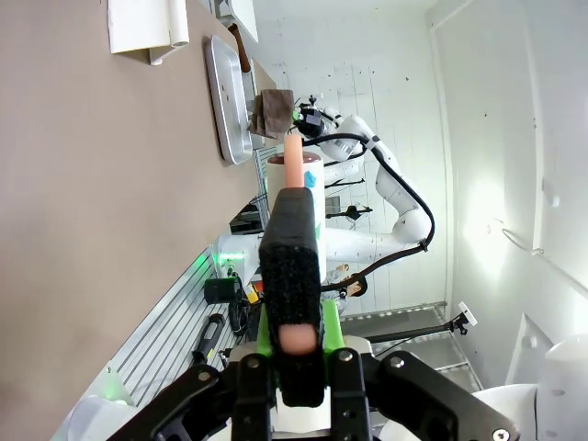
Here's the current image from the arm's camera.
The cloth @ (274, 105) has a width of 11.1 centimeters.
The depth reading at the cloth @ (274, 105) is 89.1 centimeters.
